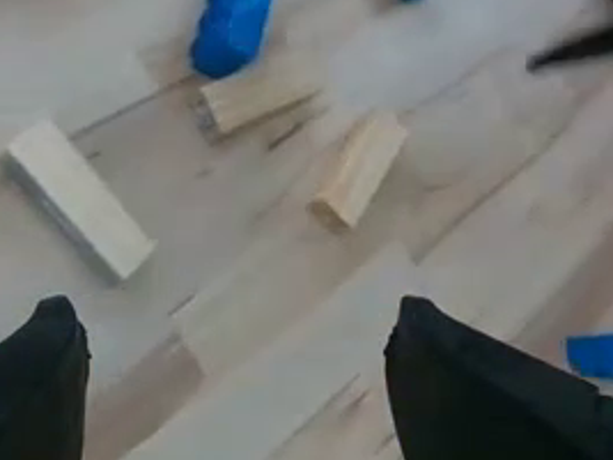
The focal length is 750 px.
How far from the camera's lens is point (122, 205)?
33.1 cm

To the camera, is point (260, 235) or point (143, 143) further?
point (260, 235)

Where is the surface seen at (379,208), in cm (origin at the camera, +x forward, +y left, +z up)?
(43.0, -3.8, 1.2)

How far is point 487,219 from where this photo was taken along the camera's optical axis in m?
0.483

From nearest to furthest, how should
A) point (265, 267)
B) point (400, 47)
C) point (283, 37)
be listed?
point (265, 267)
point (283, 37)
point (400, 47)

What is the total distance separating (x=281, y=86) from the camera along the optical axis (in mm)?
385

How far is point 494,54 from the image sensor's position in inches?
20.54

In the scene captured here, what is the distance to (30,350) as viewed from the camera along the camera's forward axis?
0.082 meters

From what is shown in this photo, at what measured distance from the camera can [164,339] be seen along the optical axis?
0.331 meters

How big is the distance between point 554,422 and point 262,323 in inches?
11.69

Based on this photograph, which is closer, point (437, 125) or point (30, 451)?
point (30, 451)

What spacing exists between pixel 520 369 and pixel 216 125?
28.5cm

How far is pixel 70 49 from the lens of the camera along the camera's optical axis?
0.330 metres

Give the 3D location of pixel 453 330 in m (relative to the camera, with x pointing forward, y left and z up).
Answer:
(0.098, -0.018, -0.012)

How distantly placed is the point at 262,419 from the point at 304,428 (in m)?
0.025

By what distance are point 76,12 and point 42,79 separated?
0.040 metres

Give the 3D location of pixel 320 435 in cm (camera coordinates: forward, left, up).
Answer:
(37.4, -0.5, -10.0)

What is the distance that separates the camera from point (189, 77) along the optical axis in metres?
0.368

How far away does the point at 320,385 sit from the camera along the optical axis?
38.0cm

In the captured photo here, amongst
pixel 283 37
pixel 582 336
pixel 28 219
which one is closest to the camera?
pixel 28 219

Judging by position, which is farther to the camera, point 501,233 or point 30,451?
point 501,233

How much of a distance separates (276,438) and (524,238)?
227mm

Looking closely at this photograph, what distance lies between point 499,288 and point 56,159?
28.7 centimetres
